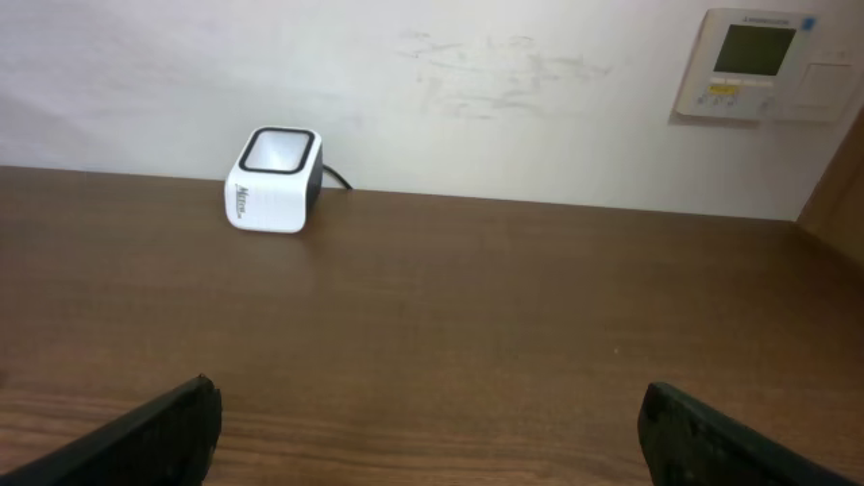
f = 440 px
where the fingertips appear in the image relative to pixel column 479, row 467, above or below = above
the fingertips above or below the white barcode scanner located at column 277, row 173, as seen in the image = below
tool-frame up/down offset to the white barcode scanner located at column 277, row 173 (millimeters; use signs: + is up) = -61
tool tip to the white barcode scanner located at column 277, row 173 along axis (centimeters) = 39.9
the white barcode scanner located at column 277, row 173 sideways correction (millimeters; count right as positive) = -169
